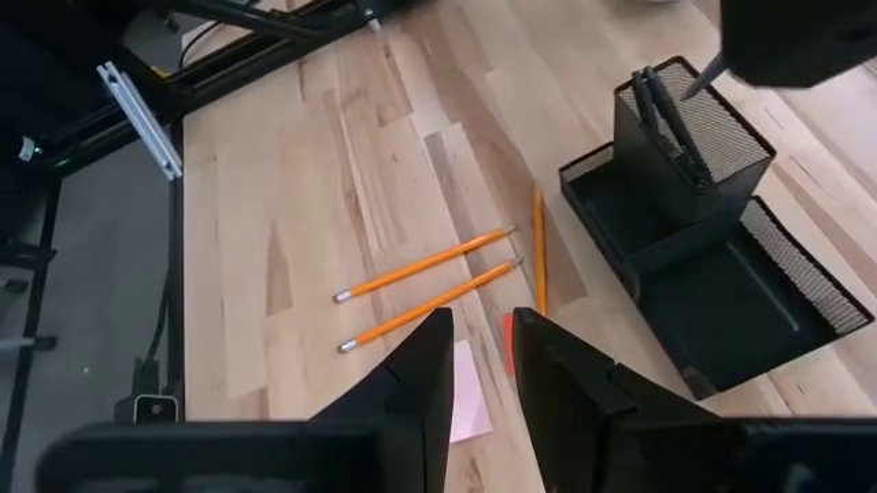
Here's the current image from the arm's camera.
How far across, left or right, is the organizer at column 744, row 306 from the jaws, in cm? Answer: 21.1 cm to the right
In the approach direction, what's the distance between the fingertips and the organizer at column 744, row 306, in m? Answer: 0.197 m
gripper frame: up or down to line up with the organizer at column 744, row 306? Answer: down
